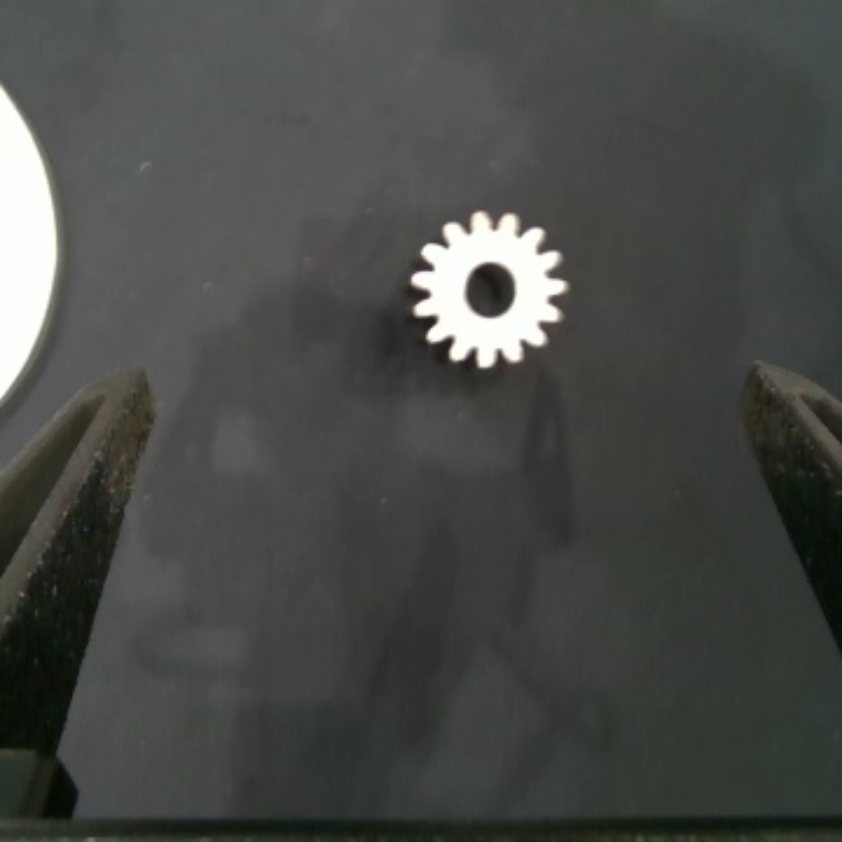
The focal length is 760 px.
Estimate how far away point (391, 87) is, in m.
0.224
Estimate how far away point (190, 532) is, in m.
0.236
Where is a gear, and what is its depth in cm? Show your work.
Position in the image: (487, 337)
Endpoints: (444, 227), (525, 342)
Apparent size = √((525 - 444)² + (342 - 227)²) = 141 px
Physical size ≈ 3.8 cm
Depth = focal length × physical size / apparent size = 760 × 3.8 / 141 = 20.5 cm
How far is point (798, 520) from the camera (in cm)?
10.8
